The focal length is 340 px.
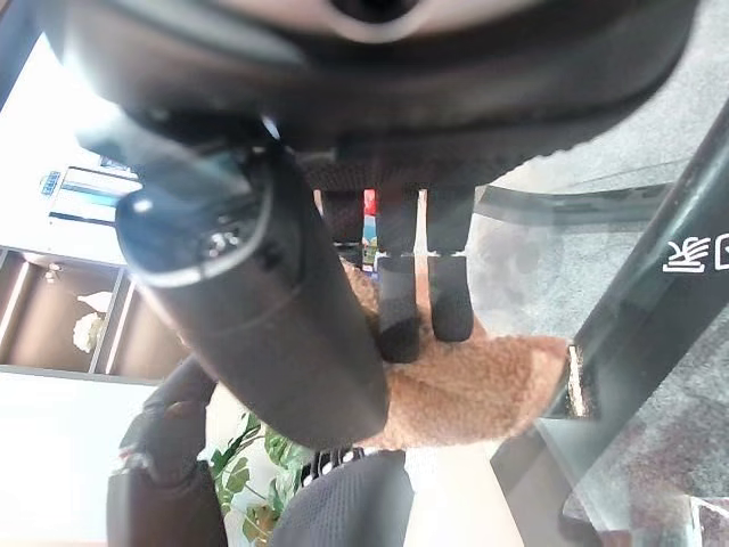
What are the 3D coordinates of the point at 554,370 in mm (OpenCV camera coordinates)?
(61, 28, 112)

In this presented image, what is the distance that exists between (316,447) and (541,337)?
8.3cm

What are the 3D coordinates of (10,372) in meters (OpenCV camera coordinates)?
(-1.436, 0.355, 1.357)

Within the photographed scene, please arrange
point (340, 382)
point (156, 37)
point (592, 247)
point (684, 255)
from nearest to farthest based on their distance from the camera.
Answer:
1. point (156, 37)
2. point (340, 382)
3. point (684, 255)
4. point (592, 247)

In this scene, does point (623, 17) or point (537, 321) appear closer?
point (623, 17)

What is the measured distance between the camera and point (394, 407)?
108 mm

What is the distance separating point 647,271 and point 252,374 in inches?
11.55

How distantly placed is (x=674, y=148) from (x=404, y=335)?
2.366 feet

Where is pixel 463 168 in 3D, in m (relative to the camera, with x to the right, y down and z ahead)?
(0.020, -0.024, 0.071)

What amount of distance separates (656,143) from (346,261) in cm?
73.8

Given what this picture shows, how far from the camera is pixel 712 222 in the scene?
8.46 inches

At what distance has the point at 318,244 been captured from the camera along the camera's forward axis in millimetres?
62

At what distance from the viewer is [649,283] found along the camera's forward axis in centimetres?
24.9

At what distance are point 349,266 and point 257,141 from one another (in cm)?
5.9

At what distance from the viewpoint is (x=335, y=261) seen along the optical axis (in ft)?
0.225

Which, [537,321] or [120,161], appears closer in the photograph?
[120,161]

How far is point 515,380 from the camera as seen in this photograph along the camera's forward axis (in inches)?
4.31

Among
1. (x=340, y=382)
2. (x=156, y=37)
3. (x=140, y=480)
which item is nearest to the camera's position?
(x=156, y=37)

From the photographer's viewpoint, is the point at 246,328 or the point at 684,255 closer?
the point at 246,328

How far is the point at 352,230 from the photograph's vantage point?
11.2 cm

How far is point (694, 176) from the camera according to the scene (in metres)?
0.227

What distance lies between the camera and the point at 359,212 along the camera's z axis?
110 millimetres
